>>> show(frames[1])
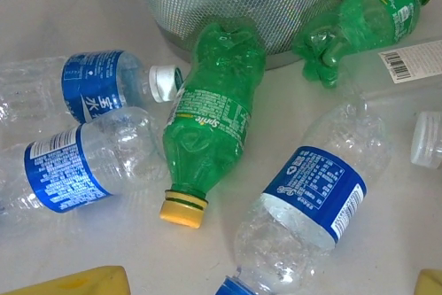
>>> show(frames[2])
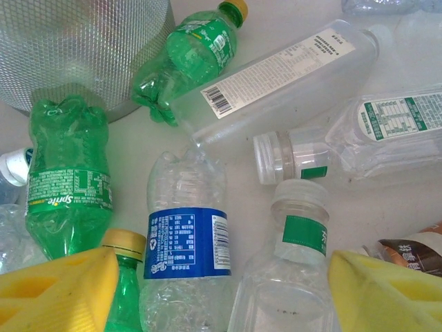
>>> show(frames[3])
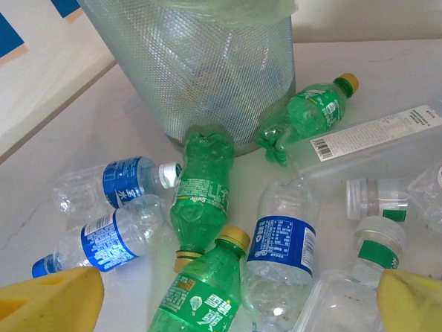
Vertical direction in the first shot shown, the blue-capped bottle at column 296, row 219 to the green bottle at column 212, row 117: up.
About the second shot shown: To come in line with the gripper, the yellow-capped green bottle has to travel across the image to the right.
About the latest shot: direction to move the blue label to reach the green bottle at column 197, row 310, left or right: left
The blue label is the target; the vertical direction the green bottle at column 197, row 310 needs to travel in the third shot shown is up.
